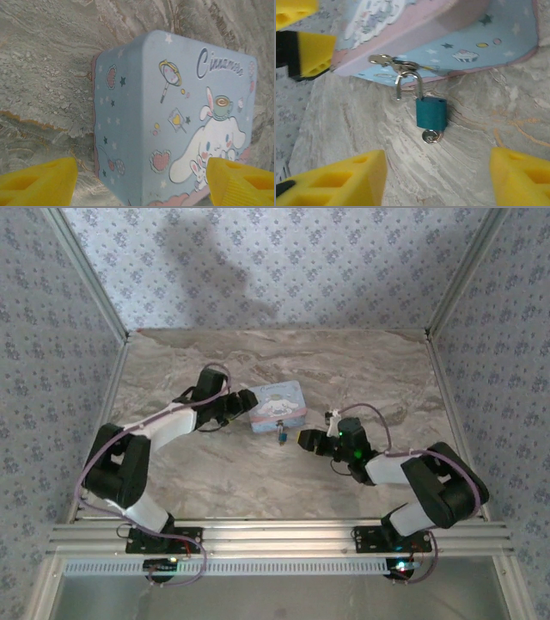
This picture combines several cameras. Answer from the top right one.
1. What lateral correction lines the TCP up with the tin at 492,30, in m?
0.028 metres to the right, more or less.
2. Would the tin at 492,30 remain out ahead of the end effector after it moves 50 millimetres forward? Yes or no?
No.
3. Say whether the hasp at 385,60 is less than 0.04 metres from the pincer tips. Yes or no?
No.
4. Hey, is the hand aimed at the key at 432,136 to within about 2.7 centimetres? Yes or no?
No.
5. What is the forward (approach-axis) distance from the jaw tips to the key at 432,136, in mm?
64 millimetres.
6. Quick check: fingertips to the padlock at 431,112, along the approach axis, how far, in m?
I'd say 0.060 metres.
